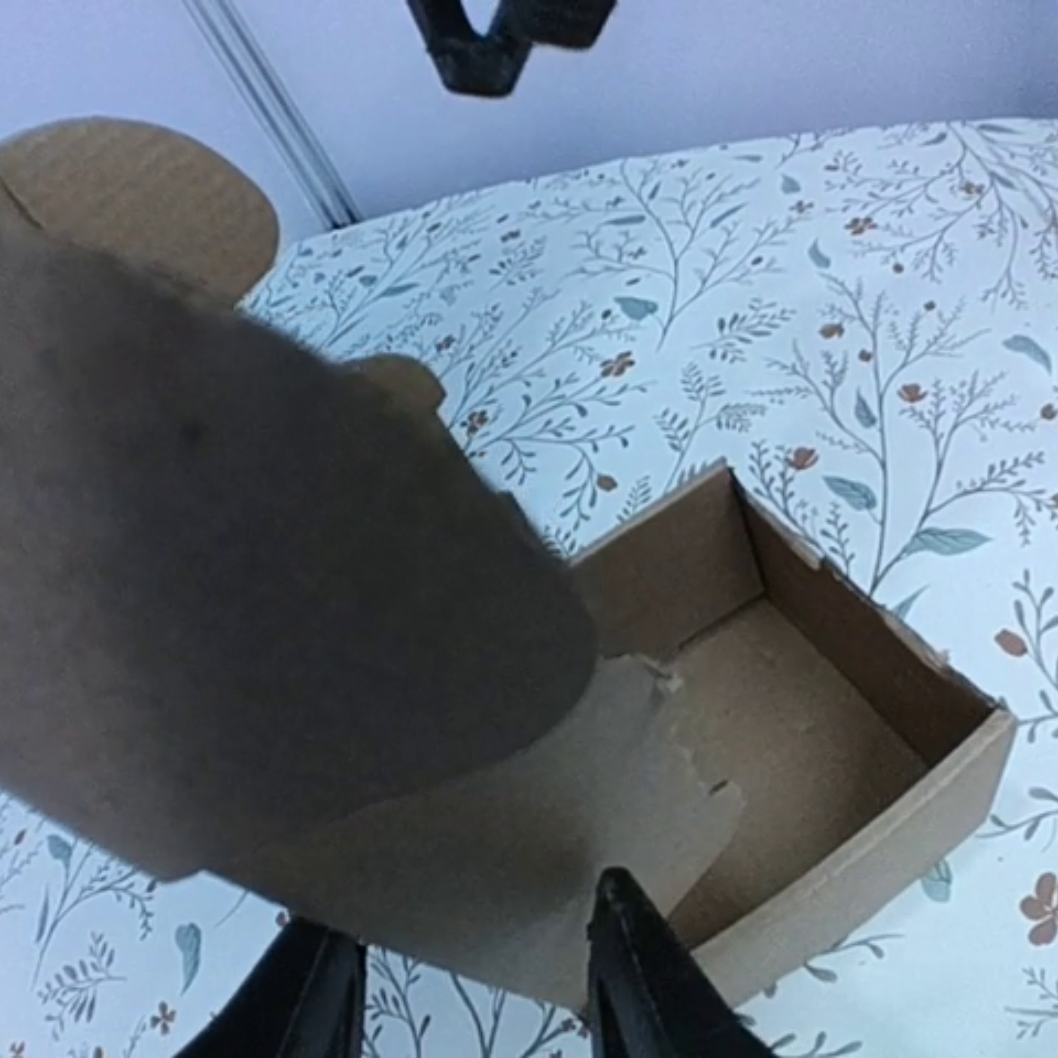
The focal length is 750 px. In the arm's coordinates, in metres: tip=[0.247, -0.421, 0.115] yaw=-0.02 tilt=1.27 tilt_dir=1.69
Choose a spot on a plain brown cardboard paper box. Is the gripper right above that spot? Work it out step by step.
Plain brown cardboard paper box: pixel (796, 710)
Spot straight below the gripper: (653, 1007)
Offset right in the image ≈ 0.054 m
Offset up in the image ≈ 0.073 m
Image right, in the arm's axes = (cos(yaw), sin(yaw)) = (cos(-0.02), sin(-0.02)) = (1.000, -0.020)
Image up, in the arm's axes = (-sin(yaw), cos(yaw)) = (0.020, 1.000)
Move = offset right × image right + offset up × image up = 0.054 × (1.000, -0.020) + 0.073 × (0.020, 1.000) = (0.055, 0.072) m
New position = tip + move = (0.247, -0.421) + (0.055, 0.072) = (0.302, -0.349) m
Length of the move = √(0.055² + 0.072²) = 0.091 m
Lined up (within 0.02 m)? 0.091 ≥ 0.02, so no
